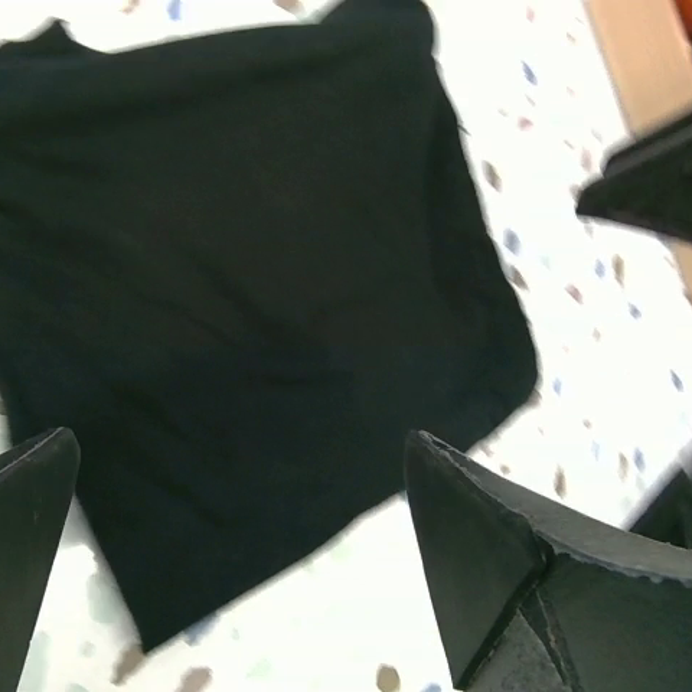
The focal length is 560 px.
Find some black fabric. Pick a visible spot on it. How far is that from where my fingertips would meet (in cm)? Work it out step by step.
Where the fingertips would meet: pixel (239, 443), depth ≈ 14.8 cm
Black fabric: pixel (218, 248), depth ≈ 25.5 cm
Forward = object depth − fingertip depth = 25.5 − 14.8 = 10.7 cm
Right of the fingertips ≈ -1.5 cm
Down from the fingertips ≈ -7.1 cm
Total distance = √(forward² + right² + down²) = √(10.7² + (-1.5)² + (-7.1)²) = 12.9 cm
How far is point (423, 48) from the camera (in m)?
0.305
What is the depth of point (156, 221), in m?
0.243
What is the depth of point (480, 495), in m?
0.099
